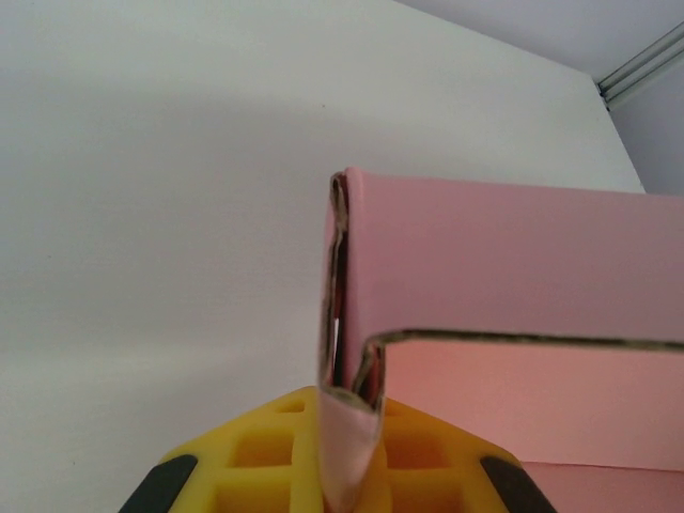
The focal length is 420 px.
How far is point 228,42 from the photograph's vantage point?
324 mm

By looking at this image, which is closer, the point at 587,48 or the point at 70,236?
the point at 70,236

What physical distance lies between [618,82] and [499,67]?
0.344 meters

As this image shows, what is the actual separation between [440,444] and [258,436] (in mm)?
31

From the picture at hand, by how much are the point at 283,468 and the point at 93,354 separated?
186 mm

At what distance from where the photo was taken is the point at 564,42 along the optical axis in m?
0.637

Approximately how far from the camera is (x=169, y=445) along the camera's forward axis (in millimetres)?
209

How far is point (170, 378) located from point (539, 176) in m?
0.438

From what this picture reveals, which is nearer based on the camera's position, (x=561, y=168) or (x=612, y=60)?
(x=561, y=168)

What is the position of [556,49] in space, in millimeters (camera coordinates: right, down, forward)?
(341, -324, 649)

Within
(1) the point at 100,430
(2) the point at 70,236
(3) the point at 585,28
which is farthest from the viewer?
(3) the point at 585,28

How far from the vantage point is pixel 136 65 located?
0.277m

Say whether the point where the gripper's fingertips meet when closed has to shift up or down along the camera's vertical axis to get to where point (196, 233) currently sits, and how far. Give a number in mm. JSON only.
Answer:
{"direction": "up", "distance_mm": 49}

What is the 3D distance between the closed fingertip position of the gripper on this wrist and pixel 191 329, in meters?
0.164

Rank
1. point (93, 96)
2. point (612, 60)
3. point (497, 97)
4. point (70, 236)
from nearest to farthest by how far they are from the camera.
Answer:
point (70, 236) < point (93, 96) < point (497, 97) < point (612, 60)

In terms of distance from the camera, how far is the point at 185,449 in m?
0.066

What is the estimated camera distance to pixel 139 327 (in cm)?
22.2

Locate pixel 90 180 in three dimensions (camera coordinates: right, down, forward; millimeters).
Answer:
(-141, -44, 237)

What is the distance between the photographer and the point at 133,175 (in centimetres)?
25.0

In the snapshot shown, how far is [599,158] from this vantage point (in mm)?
576

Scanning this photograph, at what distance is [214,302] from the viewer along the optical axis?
0.246 m

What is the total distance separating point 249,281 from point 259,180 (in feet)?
0.248

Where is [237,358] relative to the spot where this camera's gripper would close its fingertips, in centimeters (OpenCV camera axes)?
(-6.0, 2.4, 14.8)

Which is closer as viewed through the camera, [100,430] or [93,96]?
[100,430]

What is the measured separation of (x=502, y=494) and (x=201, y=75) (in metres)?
0.318

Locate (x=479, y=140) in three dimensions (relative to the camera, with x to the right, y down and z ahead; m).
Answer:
(0.150, -0.123, 0.445)

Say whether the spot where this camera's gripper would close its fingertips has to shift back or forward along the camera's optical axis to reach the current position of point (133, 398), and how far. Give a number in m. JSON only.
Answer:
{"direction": "forward", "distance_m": 0.115}
